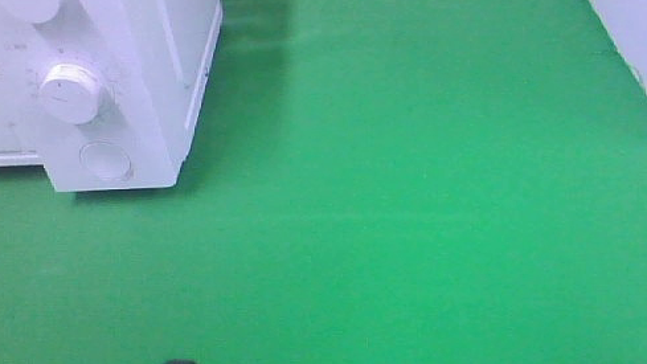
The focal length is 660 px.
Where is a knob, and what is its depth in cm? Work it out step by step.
Pixel: (70, 90)
Edge pixels: (59, 119), (85, 68)
Size in pixels = √((85 − 59)² + (119 − 68)²) = 57 px
Physical size ≈ 4.0 cm
Distance from the camera = focal length × physical size / size in pixels = 660 × 4.0 / 57 = 46.3 cm
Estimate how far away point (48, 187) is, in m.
0.541
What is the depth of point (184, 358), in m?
0.424
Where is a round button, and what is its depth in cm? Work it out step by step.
Pixel: (106, 160)
Edge pixels: (81, 161), (129, 161)
Size in pixels = 129 − 81 = 48 px
Physical size ≈ 3.4 cm
Distance from the camera = focal length × physical size / size in pixels = 660 × 3.4 / 48 = 46.8 cm
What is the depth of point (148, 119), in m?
0.478
